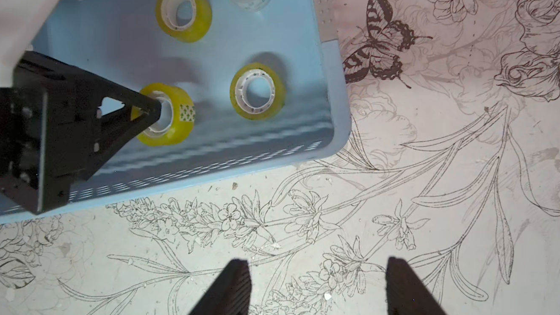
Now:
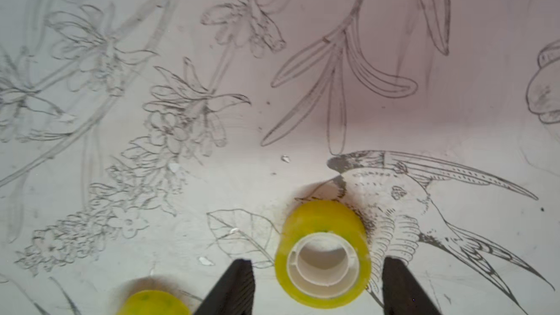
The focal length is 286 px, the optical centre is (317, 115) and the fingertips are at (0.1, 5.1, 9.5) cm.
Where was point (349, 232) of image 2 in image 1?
out of view
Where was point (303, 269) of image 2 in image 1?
out of view
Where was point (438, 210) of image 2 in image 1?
out of view
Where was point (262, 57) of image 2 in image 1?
[401, 250]
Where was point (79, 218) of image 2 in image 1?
[255, 309]
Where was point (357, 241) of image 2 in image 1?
out of view
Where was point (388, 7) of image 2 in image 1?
[478, 247]
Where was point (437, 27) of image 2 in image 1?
[504, 267]
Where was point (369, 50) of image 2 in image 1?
[463, 267]
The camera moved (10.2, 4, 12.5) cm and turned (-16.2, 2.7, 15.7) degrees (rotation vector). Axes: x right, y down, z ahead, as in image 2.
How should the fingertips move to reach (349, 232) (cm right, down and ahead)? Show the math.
Same point in image 1: out of view, so can't triangulate
Estimated depth ≈ 14.0 cm
Right of the camera ≈ 1.6 cm
Down from the camera ≈ 5.4 cm
From the fingertips = (right, down, depth) - fingertips = (1.6, 5.4, 14.0) - (0.1, 5.1, 9.5) = (1.5, 0.3, 4.5) cm
Is that point where the fingertips would close? no
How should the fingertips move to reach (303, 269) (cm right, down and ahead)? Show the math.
Same point in image 1: out of view, so can't triangulate
Estimated depth ≈ 15.2 cm
Right of the camera ≈ -0.8 cm
Down from the camera ≈ 7.7 cm
From the fingertips = (right, down, depth) - fingertips = (-0.8, 7.7, 15.2) - (0.1, 5.1, 9.5) = (-0.9, 2.6, 5.7) cm
Is that point where the fingertips would close? no
